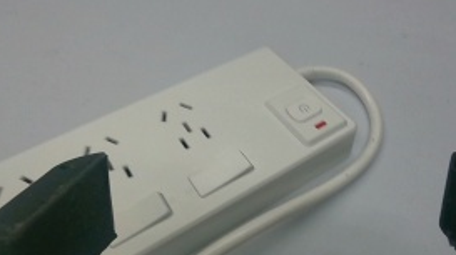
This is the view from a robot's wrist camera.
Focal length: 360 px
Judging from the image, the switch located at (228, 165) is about 1.1 in long.
